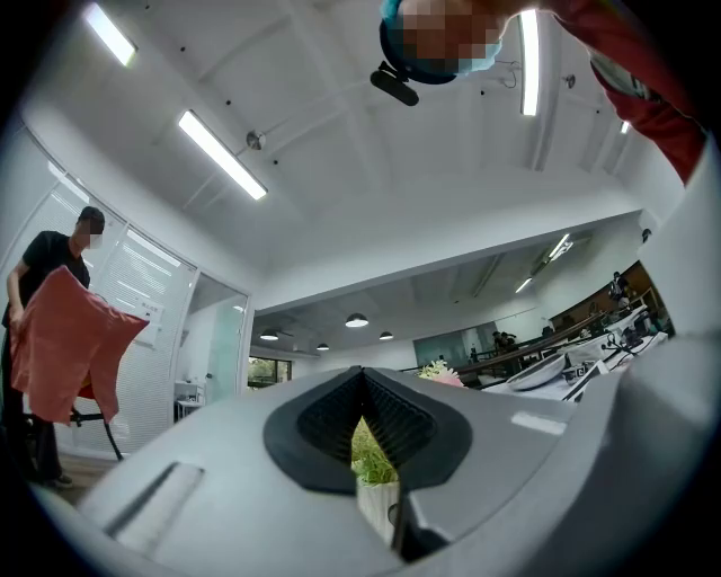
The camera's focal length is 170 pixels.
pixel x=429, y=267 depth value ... 202.3 cm
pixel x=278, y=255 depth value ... 317.4 cm
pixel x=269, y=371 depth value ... 641.9 cm
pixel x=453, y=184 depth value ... 230.5 cm
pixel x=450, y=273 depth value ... 505.1 cm
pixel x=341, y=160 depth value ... 221.6 cm
